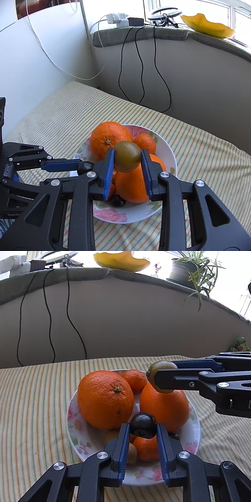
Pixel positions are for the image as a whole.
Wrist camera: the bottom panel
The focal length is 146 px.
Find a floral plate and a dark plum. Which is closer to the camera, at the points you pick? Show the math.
Floral plate: pixel (75, 422), depth ≈ 15.3 cm
Dark plum: pixel (143, 427), depth ≈ 11.3 cm
Depths: 11.3 < 15.3
Answer: dark plum
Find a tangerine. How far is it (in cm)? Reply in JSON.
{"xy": [134, 380], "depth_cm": 19.6}
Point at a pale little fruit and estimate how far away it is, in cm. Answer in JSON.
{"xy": [132, 454], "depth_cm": 13.5}
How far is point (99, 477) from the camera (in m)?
0.062
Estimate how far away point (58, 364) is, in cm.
25.1
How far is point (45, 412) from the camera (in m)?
0.175
